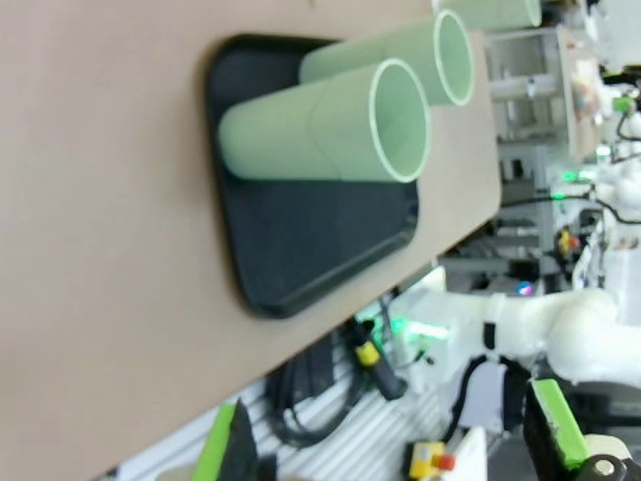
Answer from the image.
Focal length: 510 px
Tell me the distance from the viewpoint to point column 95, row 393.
Looking through the camera, point column 95, row 393 is about 0.328 metres away.
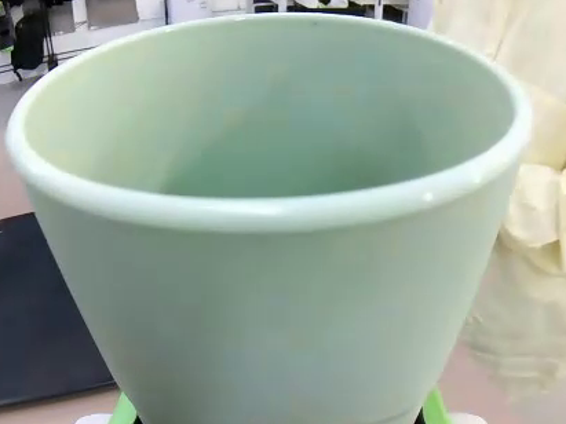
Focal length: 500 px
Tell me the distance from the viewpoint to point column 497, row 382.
Looking through the camera, point column 497, row 382 is about 0.728 metres away.
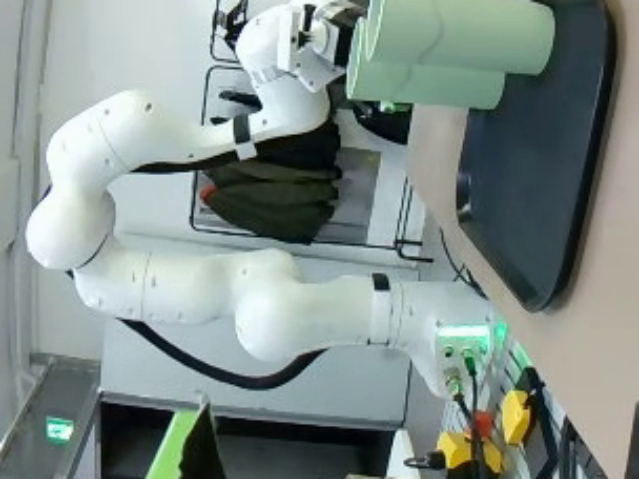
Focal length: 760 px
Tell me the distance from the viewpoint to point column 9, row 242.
Looking through the camera, point column 9, row 242 is about 4.127 metres away.
